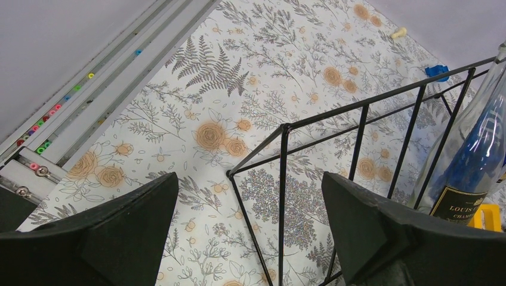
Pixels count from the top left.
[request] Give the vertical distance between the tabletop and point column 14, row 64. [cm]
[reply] 3.6 cm.
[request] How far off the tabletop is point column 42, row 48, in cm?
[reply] 2.7 cm.
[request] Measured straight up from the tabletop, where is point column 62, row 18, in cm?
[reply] 4.3 cm.
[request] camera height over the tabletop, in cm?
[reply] 36.5 cm.
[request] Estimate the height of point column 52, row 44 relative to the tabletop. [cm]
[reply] 2.2 cm.
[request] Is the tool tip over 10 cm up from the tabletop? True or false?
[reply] True.
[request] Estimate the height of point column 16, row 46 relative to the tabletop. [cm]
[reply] 5.3 cm.
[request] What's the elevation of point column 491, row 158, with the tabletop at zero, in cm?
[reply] 15.7 cm.
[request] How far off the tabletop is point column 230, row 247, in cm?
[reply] 0.0 cm.
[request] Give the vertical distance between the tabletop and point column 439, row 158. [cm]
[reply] 11.8 cm.
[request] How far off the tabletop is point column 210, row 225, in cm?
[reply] 0.0 cm.
